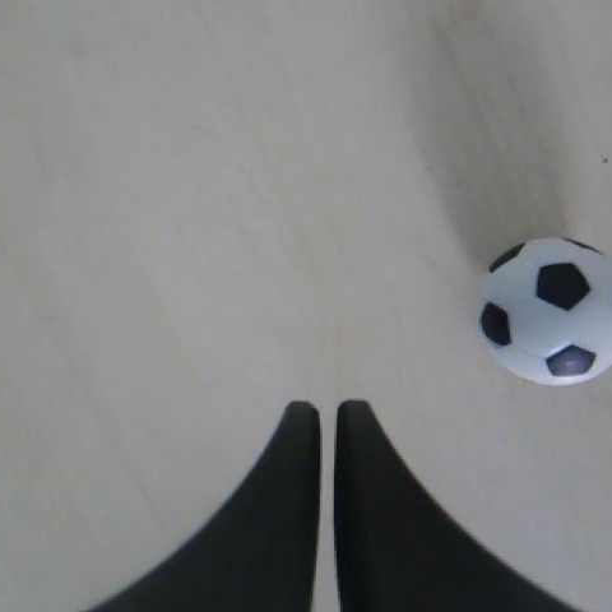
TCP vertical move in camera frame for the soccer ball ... Up.
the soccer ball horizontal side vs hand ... Right.
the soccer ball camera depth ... 134 mm.
